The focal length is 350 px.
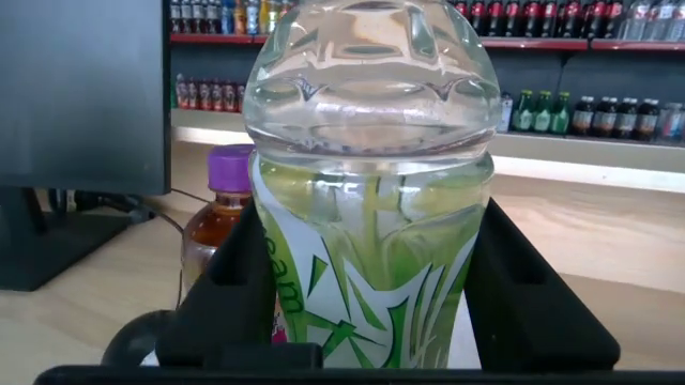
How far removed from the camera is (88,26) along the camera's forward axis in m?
0.435

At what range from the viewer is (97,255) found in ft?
1.747

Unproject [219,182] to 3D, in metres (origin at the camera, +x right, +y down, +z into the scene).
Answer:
(-0.059, -0.005, 0.175)

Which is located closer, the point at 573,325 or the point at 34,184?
the point at 573,325

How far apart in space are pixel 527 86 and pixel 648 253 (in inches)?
65.24

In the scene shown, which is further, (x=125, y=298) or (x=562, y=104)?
(x=562, y=104)

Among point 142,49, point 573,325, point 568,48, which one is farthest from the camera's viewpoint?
point 568,48

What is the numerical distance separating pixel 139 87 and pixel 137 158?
8.9 cm

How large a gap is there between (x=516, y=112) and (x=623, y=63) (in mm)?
534

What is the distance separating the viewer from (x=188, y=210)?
2.129 feet

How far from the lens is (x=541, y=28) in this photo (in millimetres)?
1683

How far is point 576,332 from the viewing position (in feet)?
0.225

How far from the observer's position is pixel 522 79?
1.873 m

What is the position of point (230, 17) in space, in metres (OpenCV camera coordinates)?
(-0.575, -0.920, 1.863)

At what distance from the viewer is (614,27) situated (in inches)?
62.53

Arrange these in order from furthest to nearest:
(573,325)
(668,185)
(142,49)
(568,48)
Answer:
(568,48), (142,49), (668,185), (573,325)

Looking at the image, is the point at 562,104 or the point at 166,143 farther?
the point at 562,104

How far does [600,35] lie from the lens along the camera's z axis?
1.604m

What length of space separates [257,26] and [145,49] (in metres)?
1.597

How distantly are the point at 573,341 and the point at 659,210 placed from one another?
0.520 metres

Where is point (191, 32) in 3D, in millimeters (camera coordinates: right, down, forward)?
(-794, -852, 1887)

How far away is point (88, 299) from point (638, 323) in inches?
25.95

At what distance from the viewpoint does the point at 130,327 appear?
0.346m
